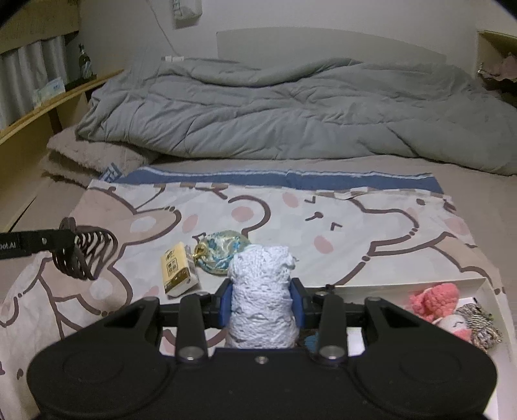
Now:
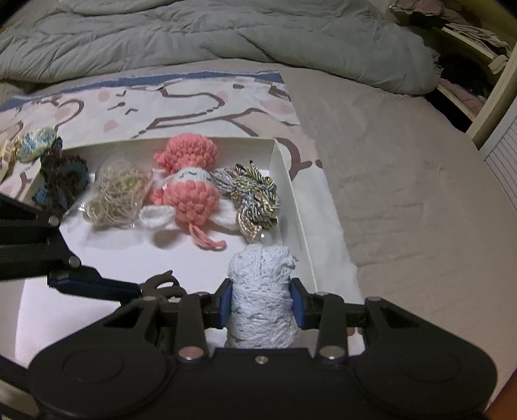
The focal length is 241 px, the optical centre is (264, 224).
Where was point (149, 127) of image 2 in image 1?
[369, 253]
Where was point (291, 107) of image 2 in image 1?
[465, 225]
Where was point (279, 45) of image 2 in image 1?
[423, 141]
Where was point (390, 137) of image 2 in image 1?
out of view
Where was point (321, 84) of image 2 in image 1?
[464, 184]
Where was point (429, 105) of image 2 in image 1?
out of view
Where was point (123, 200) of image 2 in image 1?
hidden
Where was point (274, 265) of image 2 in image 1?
moved
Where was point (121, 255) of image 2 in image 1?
hidden
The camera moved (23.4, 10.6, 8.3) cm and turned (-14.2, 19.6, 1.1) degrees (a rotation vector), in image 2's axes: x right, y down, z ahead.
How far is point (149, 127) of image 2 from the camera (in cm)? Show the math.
Match in image 1: (369, 253)
Lens distortion: too large to triangulate
Depth ~ 34.4 cm
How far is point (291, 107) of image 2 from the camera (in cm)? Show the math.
Match in image 1: (465, 225)
Lens distortion: too large to triangulate
Depth ~ 41.9 cm
